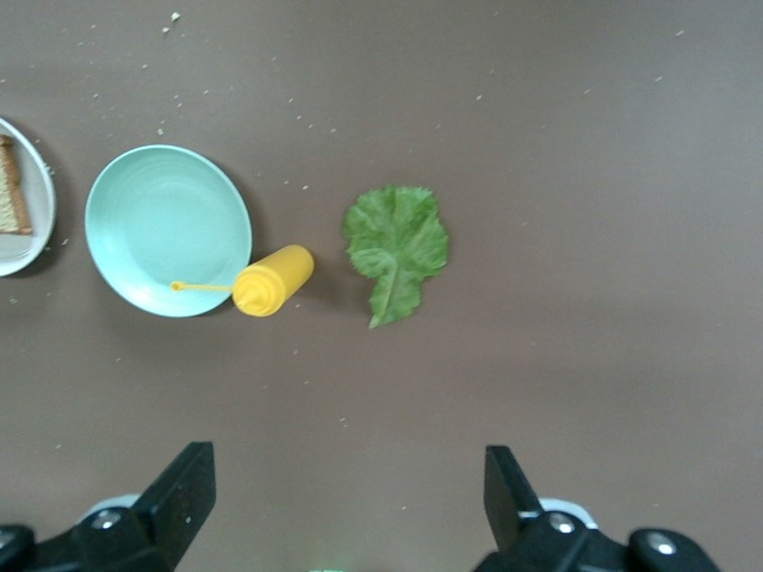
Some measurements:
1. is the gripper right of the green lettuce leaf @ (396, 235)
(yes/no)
no
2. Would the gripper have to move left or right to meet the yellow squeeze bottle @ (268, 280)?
left
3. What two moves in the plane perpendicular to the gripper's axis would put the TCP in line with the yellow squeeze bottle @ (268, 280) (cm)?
8.9 cm left; 3.8 cm up
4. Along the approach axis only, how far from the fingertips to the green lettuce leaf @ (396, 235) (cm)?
37.3 cm
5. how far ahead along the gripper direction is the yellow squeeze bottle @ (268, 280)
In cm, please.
25.0 cm
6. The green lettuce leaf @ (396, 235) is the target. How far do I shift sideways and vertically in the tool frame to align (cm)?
2.8 cm right; 7.7 cm up
